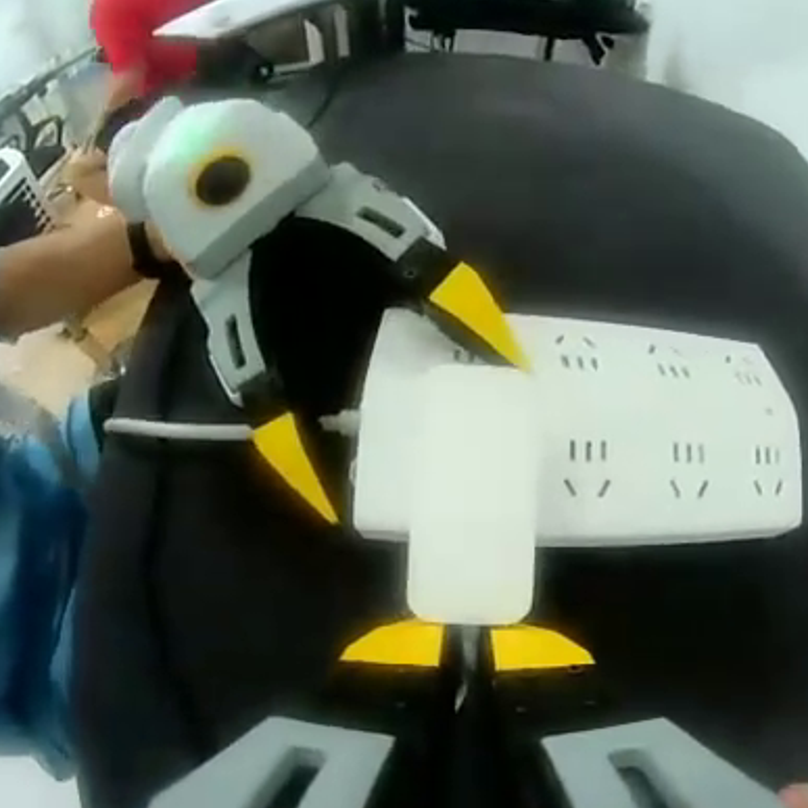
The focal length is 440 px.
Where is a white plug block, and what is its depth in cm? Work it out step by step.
Location: (470, 491)
Opposite edges: (468, 368), (468, 625)
Apparent span = 625 − 368 = 257 px
Actual span ≈ 6.5 cm
Depth = focal length × actual span ÷ apparent span = 440 × 6.5 ÷ 257 = 11.1 cm
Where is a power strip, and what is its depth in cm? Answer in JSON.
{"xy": [669, 443], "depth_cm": 16.5}
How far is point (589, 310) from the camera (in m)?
0.23
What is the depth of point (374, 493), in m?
0.15
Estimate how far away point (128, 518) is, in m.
0.17
